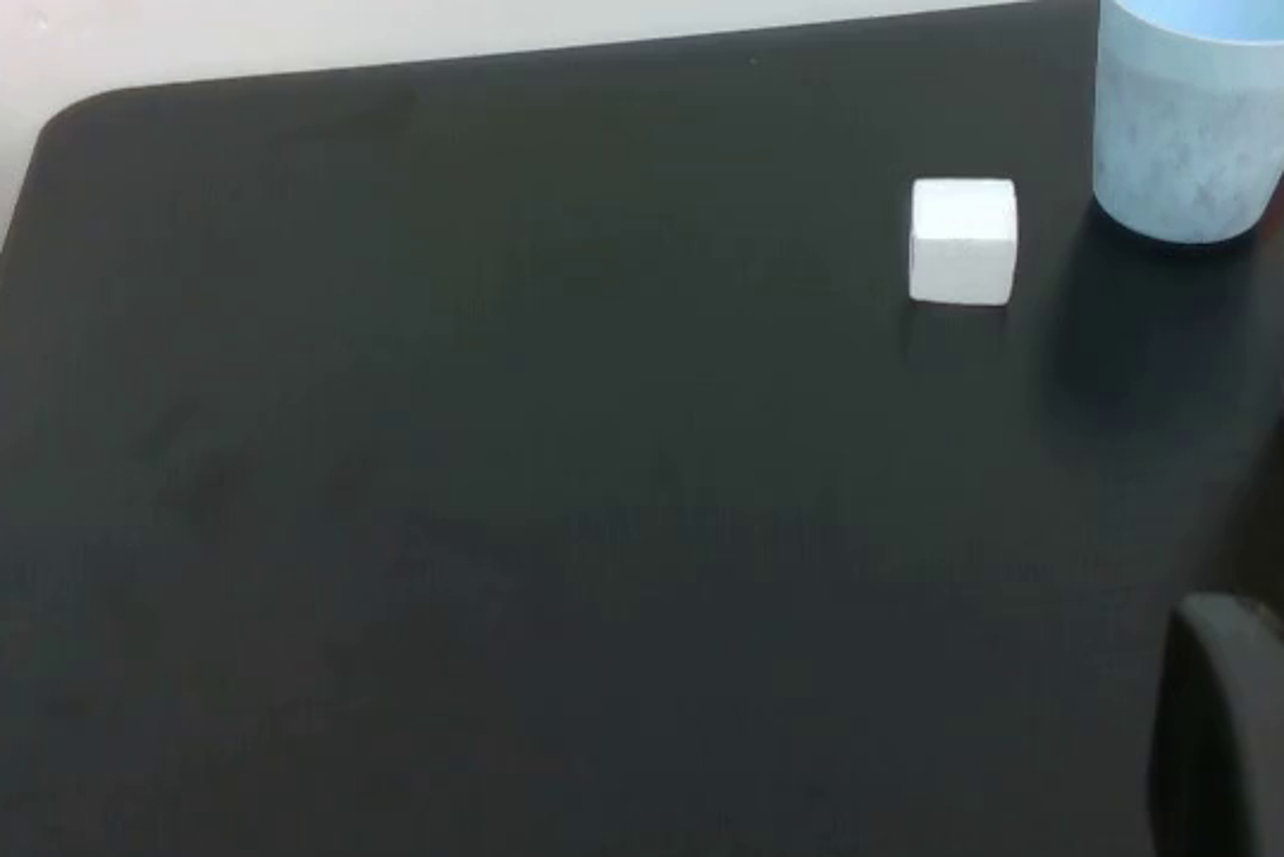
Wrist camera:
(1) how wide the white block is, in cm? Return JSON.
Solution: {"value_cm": 3.4}
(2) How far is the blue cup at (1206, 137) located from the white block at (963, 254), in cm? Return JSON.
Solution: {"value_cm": 8.7}
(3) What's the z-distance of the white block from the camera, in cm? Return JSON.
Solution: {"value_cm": 48.4}
